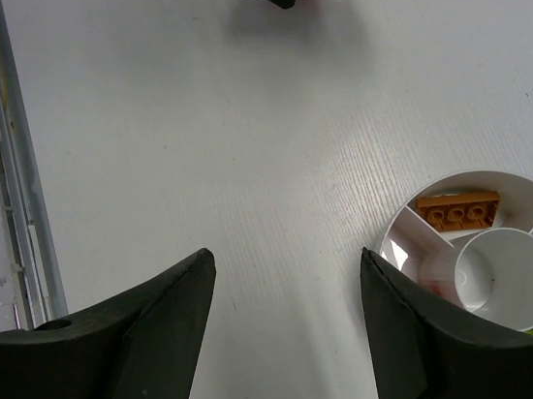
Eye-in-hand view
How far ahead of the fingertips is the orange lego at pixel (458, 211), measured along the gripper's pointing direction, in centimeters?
That'd be 11.5 cm.
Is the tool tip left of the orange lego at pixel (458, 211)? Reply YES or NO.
YES
